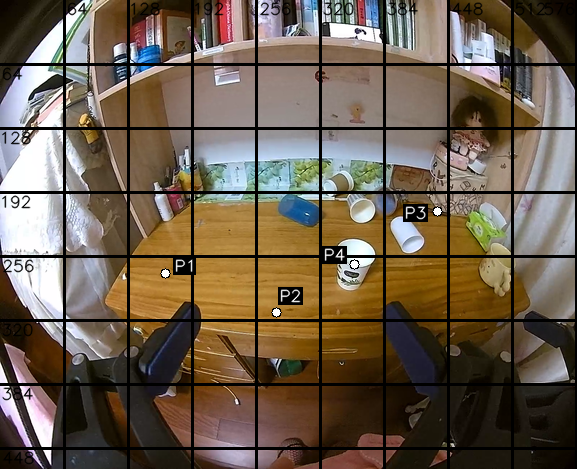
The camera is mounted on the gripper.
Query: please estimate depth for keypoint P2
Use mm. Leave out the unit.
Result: 399
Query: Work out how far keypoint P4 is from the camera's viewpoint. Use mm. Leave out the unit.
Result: 411
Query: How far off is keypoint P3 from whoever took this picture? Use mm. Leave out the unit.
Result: 615
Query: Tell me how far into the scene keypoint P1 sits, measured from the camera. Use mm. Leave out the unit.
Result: 481
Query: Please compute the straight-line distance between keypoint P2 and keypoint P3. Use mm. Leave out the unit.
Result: 607
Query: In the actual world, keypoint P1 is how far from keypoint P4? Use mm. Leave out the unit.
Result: 437
